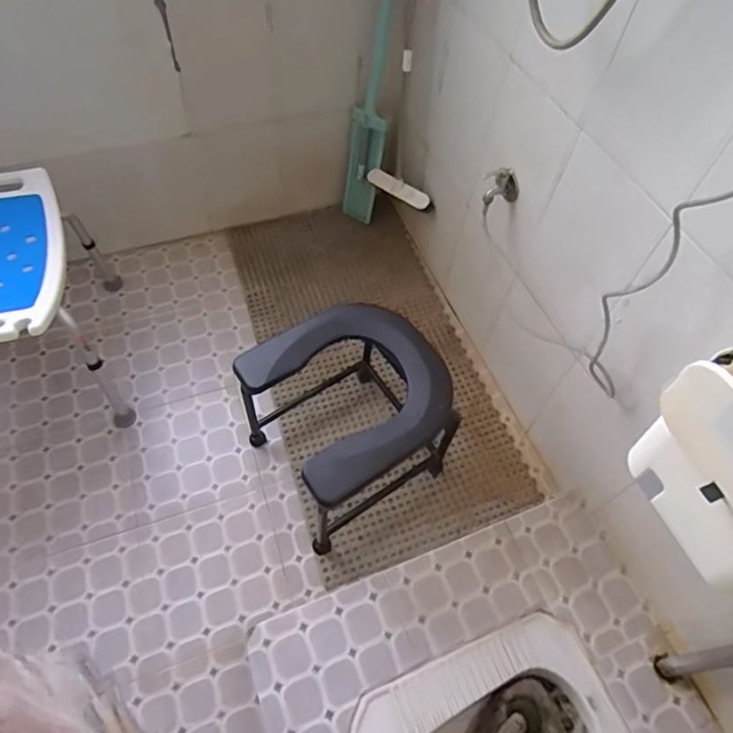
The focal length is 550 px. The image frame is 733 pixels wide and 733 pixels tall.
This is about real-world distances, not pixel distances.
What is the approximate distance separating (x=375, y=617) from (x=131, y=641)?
0.522 m

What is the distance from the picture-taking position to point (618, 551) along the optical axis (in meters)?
1.275

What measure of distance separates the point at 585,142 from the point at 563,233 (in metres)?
0.204

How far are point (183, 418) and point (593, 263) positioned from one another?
107.1 centimetres

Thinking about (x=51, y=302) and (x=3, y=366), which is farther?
(x=3, y=366)

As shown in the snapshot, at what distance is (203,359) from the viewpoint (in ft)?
5.212

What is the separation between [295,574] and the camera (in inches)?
51.30

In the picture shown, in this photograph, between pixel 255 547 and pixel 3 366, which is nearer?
pixel 255 547

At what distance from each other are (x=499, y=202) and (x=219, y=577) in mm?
1082

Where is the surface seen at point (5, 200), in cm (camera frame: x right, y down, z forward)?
(-88.6, -40.9, 129.7)

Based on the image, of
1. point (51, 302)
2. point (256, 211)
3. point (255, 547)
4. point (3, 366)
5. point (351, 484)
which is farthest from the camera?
point (256, 211)

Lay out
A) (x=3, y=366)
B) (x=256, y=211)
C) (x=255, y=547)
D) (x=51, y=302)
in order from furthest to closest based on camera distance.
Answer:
(x=256, y=211) → (x=3, y=366) → (x=255, y=547) → (x=51, y=302)

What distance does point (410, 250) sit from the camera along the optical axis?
1844mm

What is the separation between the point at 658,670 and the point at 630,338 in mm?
669

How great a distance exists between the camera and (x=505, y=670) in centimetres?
115.6

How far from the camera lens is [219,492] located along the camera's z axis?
54.58 inches

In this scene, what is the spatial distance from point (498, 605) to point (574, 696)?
0.202 m

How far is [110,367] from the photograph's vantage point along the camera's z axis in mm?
1557

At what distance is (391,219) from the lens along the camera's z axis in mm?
1883

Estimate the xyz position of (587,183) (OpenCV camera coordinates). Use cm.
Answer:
(41.6, -34.7, 101.0)

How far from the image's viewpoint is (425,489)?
1413 mm

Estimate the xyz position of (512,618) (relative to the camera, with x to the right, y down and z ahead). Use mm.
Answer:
(299, 514, 1196)

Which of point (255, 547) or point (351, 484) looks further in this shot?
point (255, 547)
